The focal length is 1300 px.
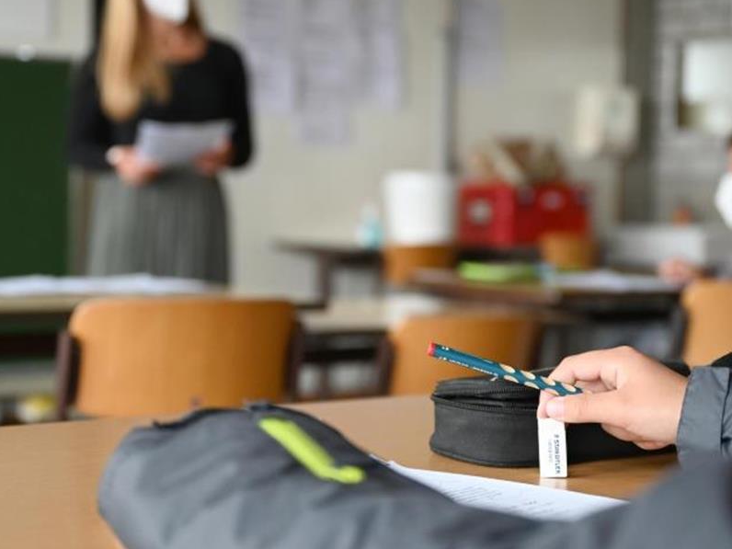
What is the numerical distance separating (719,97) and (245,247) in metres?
2.81

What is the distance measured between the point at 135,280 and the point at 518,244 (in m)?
3.36

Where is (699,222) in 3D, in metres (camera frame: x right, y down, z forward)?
(1.82, -0.29, 7.07)

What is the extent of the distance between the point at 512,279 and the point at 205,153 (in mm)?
1023

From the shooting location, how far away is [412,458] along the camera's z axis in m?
0.98

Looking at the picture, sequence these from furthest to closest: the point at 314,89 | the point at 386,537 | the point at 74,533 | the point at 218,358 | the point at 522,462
1. the point at 314,89
2. the point at 218,358
3. the point at 522,462
4. the point at 74,533
5. the point at 386,537

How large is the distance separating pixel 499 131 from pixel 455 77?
0.40 meters

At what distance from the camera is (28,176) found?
5.29m

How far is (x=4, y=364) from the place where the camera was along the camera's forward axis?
5.36 meters

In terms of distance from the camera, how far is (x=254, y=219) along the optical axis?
623cm

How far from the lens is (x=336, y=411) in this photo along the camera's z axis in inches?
47.0

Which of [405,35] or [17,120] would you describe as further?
[405,35]

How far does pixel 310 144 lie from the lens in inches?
251

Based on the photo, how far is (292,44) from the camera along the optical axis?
6.27 meters

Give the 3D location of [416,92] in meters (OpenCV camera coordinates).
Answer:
(0.26, -0.94, 6.72)

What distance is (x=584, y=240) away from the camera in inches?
233

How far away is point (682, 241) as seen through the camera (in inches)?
246

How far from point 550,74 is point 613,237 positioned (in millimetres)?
1024

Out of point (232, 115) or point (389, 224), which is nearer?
point (232, 115)

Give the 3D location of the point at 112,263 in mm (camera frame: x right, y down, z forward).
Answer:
(-714, -31, 3671)

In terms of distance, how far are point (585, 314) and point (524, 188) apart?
114 inches

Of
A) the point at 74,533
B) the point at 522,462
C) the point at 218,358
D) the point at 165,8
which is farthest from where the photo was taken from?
the point at 165,8

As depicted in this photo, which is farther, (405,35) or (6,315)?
(405,35)
